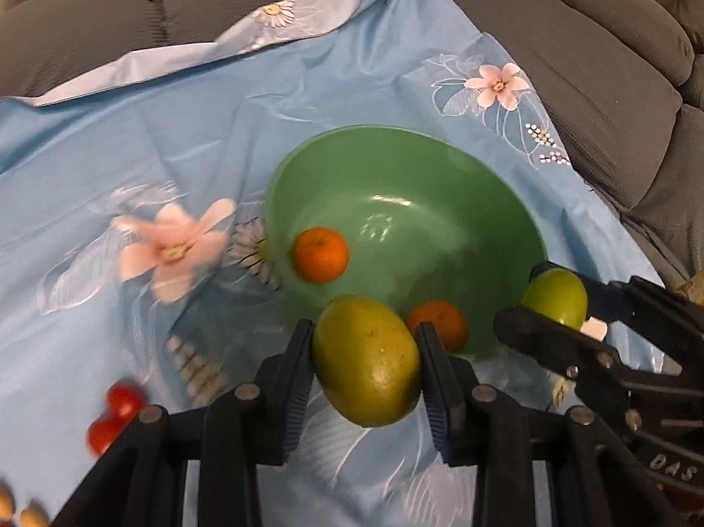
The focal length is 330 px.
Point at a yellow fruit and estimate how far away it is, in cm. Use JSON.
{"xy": [364, 351], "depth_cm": 9.1}
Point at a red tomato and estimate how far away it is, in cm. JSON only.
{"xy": [126, 399], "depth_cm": 14.7}
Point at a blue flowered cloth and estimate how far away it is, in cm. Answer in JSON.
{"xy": [91, 204], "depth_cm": 23.3}
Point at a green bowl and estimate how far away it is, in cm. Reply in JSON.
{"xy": [427, 221], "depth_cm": 31.2}
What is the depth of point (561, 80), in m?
0.508
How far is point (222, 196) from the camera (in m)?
0.254
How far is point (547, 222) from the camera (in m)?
0.384
